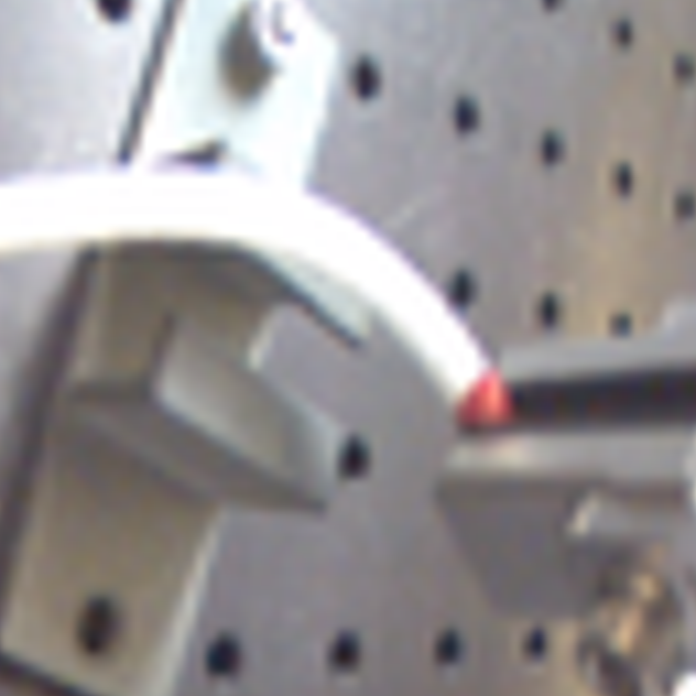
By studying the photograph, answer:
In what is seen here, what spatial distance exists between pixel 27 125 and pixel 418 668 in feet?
0.33

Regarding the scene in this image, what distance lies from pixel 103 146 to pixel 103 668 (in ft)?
0.19

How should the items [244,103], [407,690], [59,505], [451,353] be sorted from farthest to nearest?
[407,690] → [244,103] → [59,505] → [451,353]

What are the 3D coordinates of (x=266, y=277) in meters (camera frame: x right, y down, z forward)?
(-0.011, -0.007, 0.153)

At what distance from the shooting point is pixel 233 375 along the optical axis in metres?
0.14

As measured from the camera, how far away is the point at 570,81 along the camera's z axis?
236mm

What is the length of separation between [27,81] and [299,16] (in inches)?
1.70

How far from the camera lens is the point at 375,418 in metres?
0.20

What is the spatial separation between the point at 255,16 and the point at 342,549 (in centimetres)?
6.8

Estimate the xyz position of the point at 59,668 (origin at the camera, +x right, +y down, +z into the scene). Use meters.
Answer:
(-0.040, 0.033, 0.152)

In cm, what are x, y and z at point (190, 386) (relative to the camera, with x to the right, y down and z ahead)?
(-1.9, 0.3, 13.8)

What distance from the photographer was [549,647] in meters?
0.23

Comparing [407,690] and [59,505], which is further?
[407,690]

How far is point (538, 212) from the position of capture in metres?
0.23

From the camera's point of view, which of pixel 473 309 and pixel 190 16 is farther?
pixel 473 309

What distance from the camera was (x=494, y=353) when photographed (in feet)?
0.71

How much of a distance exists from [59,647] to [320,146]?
7.7 cm

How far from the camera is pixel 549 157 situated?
23.8cm

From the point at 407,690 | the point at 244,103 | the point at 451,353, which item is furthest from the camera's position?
the point at 407,690

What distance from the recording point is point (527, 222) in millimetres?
225

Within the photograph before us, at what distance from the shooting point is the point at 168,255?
161 mm

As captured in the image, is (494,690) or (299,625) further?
(494,690)

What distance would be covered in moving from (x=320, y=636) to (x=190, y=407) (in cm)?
6.0
